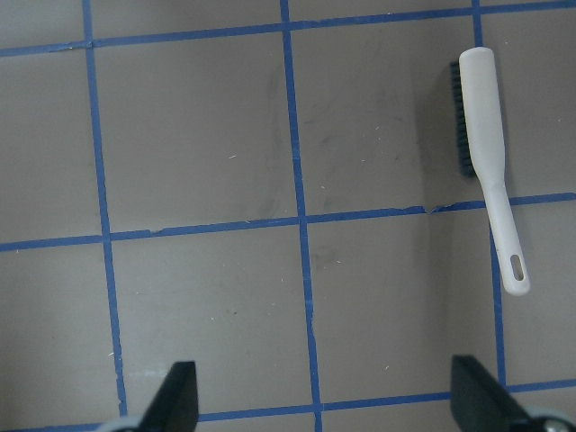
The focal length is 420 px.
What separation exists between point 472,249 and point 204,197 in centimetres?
33.9

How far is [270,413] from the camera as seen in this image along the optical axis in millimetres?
529

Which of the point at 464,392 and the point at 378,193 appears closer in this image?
the point at 464,392

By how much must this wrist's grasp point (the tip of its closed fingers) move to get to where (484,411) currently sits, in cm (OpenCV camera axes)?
(4.4, -0.2, -4.1)

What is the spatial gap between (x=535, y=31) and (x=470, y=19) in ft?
0.268

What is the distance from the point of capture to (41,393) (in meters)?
0.525

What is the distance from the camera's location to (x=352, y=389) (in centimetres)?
52.8

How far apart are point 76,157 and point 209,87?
0.185m

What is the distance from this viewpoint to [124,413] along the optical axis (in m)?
0.527

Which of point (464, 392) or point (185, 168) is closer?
point (464, 392)

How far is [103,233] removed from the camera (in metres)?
0.516

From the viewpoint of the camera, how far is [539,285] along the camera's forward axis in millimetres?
525

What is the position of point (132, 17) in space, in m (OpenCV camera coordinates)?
(-0.189, -0.242, 0.505)

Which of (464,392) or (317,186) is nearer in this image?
(464,392)

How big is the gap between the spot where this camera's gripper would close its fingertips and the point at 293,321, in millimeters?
371

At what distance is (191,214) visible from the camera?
51.7 centimetres

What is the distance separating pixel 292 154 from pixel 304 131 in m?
0.031

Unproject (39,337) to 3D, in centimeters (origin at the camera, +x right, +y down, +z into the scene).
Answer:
(-31.3, 15.1, 52.1)

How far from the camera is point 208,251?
0.519 meters

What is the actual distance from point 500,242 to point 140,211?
0.418m

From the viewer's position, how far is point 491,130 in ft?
1.535

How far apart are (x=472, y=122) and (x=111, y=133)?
42.7 centimetres

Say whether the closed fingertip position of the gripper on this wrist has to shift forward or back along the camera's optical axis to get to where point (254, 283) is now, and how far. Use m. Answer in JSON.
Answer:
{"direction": "forward", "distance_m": 0.361}

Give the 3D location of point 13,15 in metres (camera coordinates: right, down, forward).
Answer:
(-0.335, -0.245, 0.503)

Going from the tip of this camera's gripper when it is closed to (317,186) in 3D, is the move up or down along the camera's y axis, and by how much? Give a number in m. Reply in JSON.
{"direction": "up", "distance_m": 0.096}
